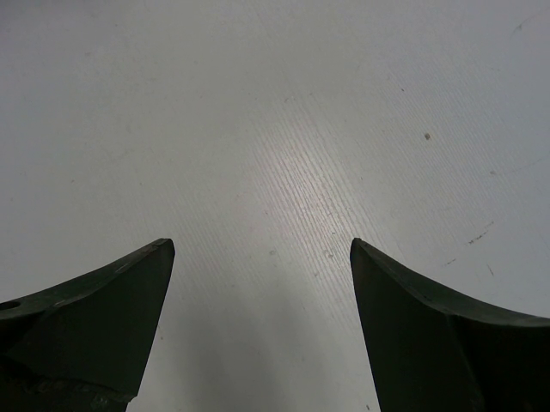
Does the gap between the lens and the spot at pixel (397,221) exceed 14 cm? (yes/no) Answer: yes
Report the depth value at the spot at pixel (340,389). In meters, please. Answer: It's about 0.308 m away.
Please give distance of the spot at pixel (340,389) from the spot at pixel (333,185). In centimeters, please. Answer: My estimate is 19.2 cm.
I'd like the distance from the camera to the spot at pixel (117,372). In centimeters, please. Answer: 9.8 cm, roughly.
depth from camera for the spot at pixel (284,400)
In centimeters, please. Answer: The spot at pixel (284,400) sits about 30.7 cm away.
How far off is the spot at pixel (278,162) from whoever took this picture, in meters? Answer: 0.342 m or so.
